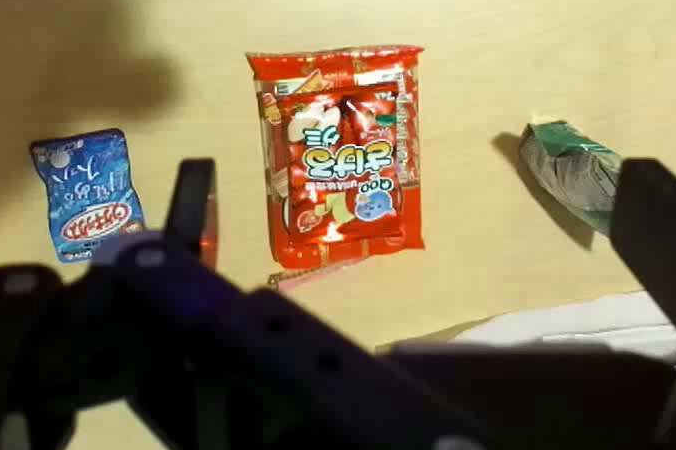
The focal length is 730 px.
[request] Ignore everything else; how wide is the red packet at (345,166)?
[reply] 13.9 centimeters
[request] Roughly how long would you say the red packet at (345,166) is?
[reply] 19.7 centimeters
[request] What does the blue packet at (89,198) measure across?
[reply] 7.7 centimeters
